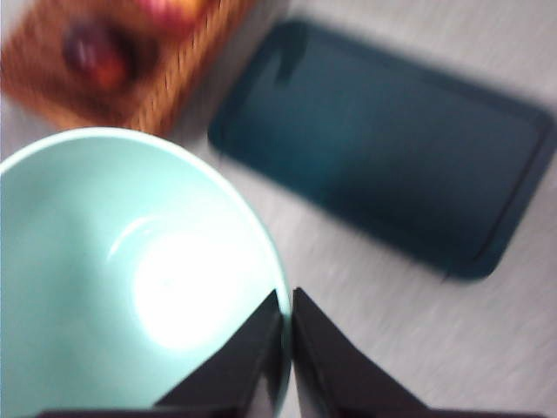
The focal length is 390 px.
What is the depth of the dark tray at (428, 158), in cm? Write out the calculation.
True span ≈ 26.7 cm
Edge pixels: (248, 67), (525, 206)
Apparent span = √((525 − 248)² + (206 − 67)²) = 310 px
Distance = focal length × true span / apparent span = 390 × 26.7 / 310 = 33.6 cm
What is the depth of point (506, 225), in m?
0.297
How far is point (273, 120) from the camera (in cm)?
36.0
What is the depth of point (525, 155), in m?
0.309
